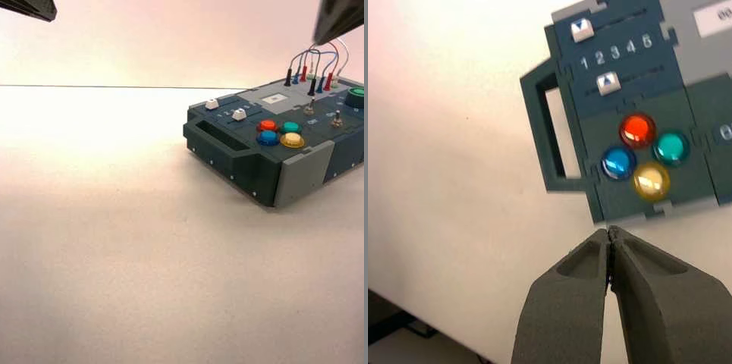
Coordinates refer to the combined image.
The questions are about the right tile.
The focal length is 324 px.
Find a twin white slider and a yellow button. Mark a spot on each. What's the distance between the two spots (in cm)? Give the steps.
Twin white slider: pixel (581, 29), depth ≈ 28.8 cm
Yellow button: pixel (651, 181), depth ≈ 27.7 cm
Offset in the image plane ≈ 15.0 cm
Depth offset = 28.8 - 27.7 = 1.1 cm
Distance = √(offset in the image plane² + depth offset²) = √(15.0² + 1.1²) = 15.0 cm
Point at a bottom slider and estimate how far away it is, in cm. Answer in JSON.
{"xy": [608, 82], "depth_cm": 28.1}
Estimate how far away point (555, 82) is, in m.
0.328
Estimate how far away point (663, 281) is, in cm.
8.4
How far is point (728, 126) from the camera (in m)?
0.272
